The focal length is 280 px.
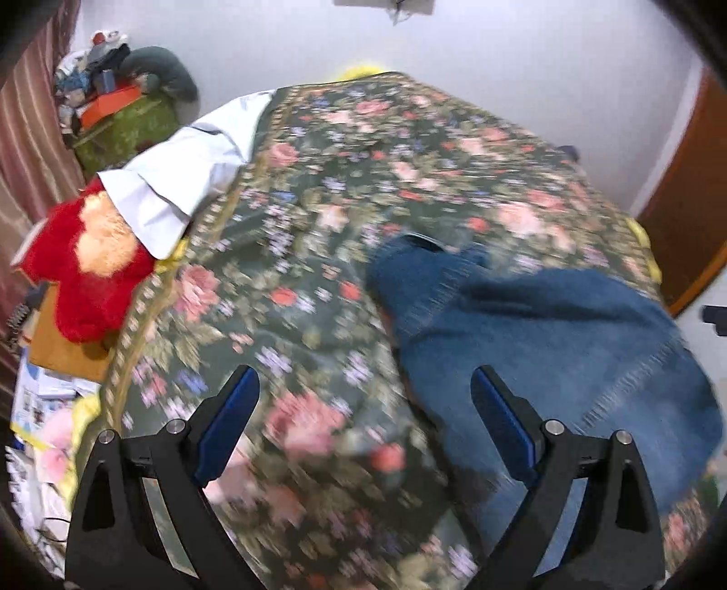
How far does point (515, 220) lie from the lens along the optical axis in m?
0.270

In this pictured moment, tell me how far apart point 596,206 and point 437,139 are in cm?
33.0

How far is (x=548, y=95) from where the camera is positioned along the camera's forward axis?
92.8cm

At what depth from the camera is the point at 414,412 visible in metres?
0.226

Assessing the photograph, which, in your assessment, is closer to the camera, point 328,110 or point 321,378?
point 321,378

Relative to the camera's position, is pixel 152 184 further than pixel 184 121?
No

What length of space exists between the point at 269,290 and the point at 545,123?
162.5 cm

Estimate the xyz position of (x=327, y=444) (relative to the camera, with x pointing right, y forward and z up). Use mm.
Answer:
(-30, 201, -123)

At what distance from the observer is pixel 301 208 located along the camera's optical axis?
0.321m

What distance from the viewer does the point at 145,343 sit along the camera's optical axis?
0.597ft

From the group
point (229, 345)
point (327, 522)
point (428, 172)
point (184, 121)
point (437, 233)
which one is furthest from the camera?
point (184, 121)

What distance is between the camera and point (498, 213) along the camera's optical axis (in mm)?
274

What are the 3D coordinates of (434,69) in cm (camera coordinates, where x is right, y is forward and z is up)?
(31.9, 94.4, 101.6)

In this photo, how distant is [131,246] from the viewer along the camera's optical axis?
0.264m

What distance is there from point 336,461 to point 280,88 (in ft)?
2.259

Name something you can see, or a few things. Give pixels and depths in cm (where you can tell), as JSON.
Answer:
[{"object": "red plush toy", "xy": [91, 272]}, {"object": "floral bedspread", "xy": [318, 191], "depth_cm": 34.0}, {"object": "white cloth", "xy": [182, 182], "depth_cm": 32.8}]

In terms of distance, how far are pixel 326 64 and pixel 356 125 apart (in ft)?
3.010

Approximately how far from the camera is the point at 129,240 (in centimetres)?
26.4
